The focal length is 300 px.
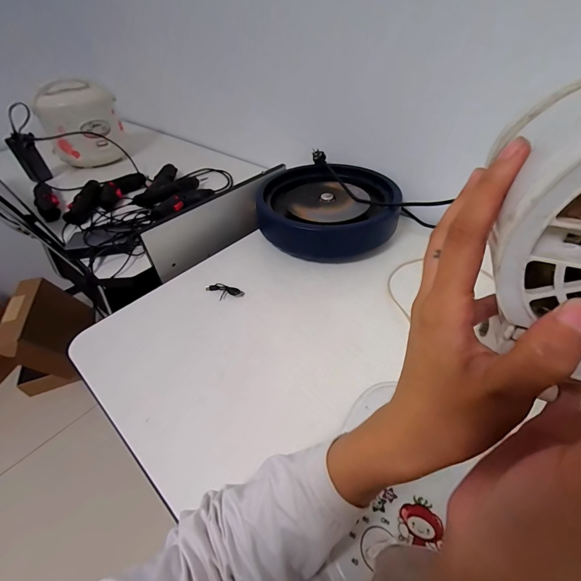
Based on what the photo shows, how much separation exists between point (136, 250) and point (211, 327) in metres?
0.252

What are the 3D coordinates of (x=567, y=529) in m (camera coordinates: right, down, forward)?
(0.086, 0.075, 0.095)

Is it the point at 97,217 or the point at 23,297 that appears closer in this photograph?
the point at 97,217

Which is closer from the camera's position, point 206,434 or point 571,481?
point 571,481

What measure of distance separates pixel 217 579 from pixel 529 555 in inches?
8.34

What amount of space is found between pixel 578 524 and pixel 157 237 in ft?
2.047

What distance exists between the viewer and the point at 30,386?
1.168 meters

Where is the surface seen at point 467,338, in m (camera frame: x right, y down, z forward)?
(0.082, 0.022, 0.141)

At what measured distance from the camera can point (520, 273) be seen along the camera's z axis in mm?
115

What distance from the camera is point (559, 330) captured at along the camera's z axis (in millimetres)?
112

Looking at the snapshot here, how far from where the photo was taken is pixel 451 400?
0.140 metres

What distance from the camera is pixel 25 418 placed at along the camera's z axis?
1.128 metres

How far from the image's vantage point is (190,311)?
55.0 cm

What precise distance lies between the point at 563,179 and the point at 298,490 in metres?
0.216

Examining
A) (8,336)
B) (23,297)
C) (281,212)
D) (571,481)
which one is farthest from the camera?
(23,297)

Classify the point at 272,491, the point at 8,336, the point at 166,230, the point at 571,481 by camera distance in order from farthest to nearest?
the point at 8,336, the point at 166,230, the point at 272,491, the point at 571,481

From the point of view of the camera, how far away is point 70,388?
118.8 cm

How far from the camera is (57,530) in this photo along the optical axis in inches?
43.60

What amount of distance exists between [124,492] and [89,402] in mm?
412

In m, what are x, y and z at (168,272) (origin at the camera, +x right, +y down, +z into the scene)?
(-0.255, -0.038, 0.636)

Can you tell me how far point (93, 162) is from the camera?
97.9 cm

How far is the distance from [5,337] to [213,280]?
0.948 meters

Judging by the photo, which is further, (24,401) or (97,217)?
(24,401)
